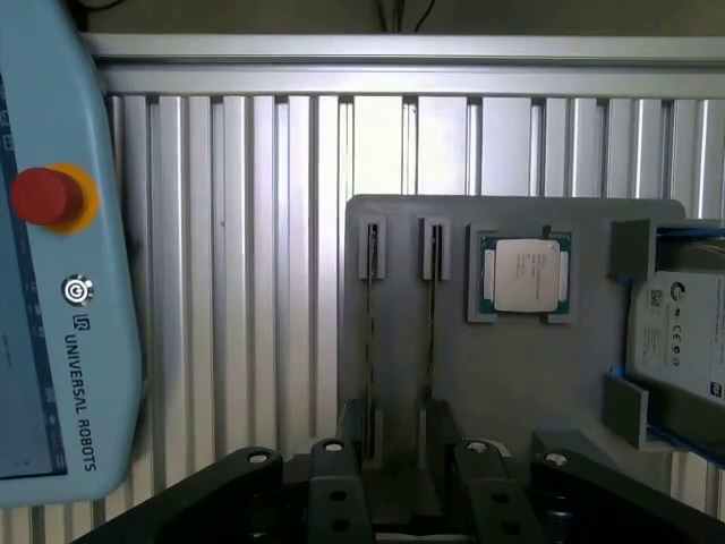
Tell me how wide the square silver processor is. Give it in m. Round it. Tell me briefly.
Answer:
That'd be about 0.05 metres.
Estimate depth: the square silver processor. Give it in m. Round it. Tell me briefly.
Answer:
I'd estimate 0.26 metres.
